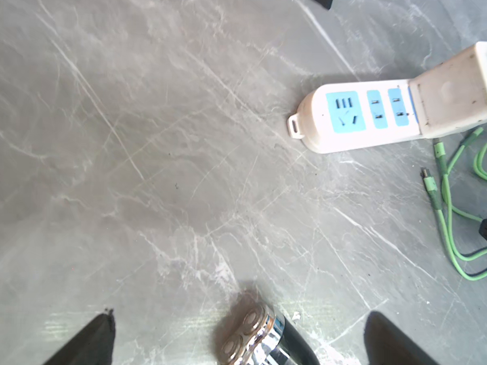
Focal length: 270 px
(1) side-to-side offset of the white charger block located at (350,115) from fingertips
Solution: Right by 92 mm
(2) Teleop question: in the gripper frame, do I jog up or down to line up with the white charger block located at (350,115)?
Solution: Up
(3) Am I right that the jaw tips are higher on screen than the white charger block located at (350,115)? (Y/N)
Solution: N
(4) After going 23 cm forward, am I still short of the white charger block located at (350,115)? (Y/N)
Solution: N
